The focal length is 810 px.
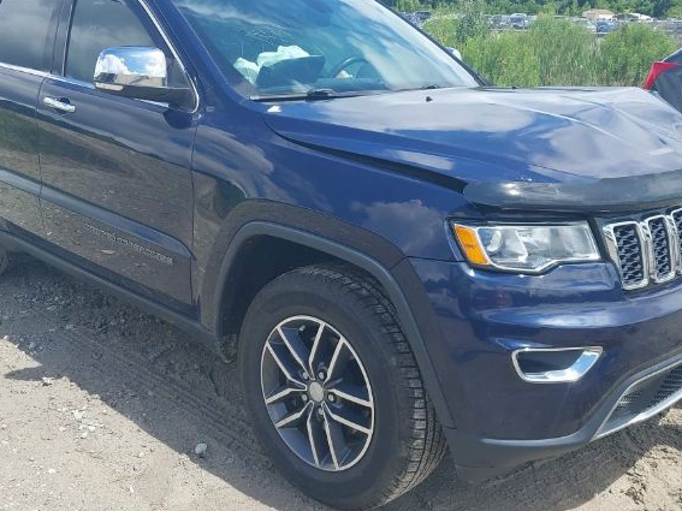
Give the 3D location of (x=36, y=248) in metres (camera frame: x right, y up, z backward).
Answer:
(-1.67, 0.04, -4.39)

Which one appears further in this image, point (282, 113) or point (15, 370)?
point (15, 370)

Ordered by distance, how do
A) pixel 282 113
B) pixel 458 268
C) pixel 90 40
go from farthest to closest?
pixel 90 40, pixel 282 113, pixel 458 268

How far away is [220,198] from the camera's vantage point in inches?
123

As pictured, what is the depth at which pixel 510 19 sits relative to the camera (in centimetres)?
1899

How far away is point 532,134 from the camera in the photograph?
2765 millimetres

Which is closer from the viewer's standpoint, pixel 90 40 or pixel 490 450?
pixel 490 450

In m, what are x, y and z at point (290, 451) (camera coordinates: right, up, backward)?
(-0.19, -0.75, -3.09)

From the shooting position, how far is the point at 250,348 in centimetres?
314

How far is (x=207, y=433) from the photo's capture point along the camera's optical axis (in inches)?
141

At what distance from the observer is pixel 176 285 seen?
3465mm

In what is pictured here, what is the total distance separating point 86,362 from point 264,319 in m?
1.62

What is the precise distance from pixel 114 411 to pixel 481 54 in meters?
11.4

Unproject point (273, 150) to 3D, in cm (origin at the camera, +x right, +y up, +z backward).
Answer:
(-25, 38, -295)

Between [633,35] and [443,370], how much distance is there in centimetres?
1430

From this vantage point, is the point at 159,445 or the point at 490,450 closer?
the point at 490,450

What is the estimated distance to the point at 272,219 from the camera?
292cm

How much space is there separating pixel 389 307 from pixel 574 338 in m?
0.60

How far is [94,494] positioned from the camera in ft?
10.3

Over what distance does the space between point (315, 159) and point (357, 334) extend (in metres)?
0.63

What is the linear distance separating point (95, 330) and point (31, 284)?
3.12 ft

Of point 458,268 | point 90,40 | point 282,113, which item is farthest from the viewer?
point 90,40

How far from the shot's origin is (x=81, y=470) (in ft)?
10.8
